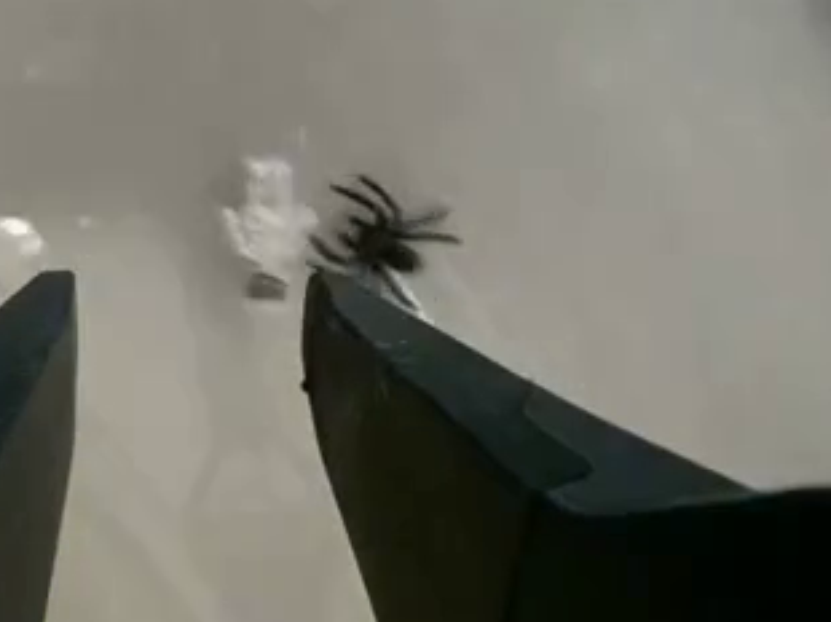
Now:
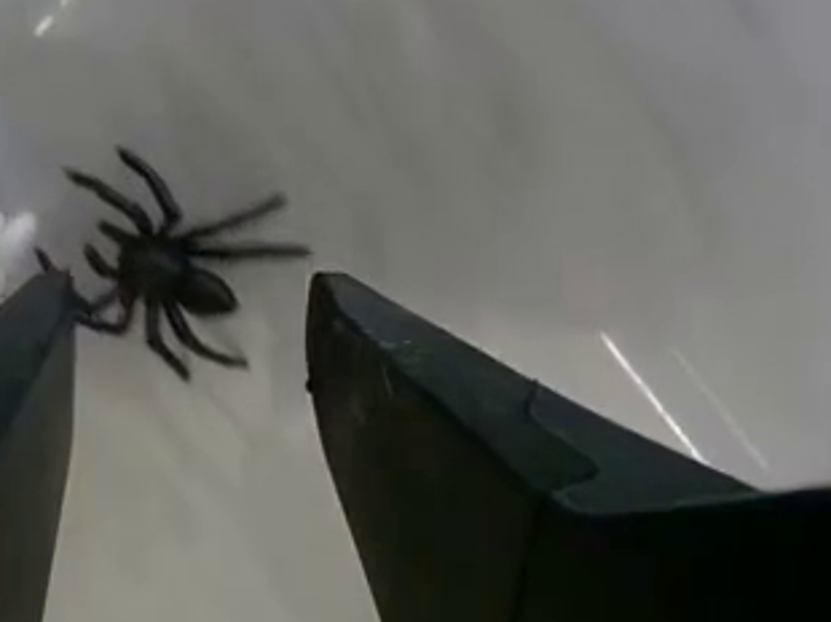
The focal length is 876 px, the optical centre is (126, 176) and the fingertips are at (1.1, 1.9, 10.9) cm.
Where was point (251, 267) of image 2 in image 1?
[429, 245]
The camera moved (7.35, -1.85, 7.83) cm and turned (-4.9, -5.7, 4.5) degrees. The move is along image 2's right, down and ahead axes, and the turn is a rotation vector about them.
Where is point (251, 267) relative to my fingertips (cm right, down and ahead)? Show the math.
In image 1: (429, 245)
Lens distortion: small
Without the rotation = (429, 245) rotated by (4.9, 5.7, -4.5) degrees = (531, 143)
Shift in x = 531 - 251 = 280 px
Pixels from centre = 531 - 126 = 405 px
Depth = (focal length * move right - pixels from centre * move ahead) / shift = (876 * 7.35 - 405 * 7.83) / 280 = (6438.6 - 3171.15) / 280 = 3267.45 / 280 = 11.7 cm
Right of the camera = (x - centre x) * depth / focal length = (251 - 126) * 11.7 / 876 = 1.7 cm
Down from the camera = (y - centre y) * depth / focal length = (267 - 176) * 11.7 / 876 = 1.2 cm
Offset = (right, down, depth) - fingertips = (1.7, 1.2, 11.7) - (1.1, 1.9, 10.9) = (0.6, -0.7, 0.8) cm
Is that point where the fingertips would close? maybe
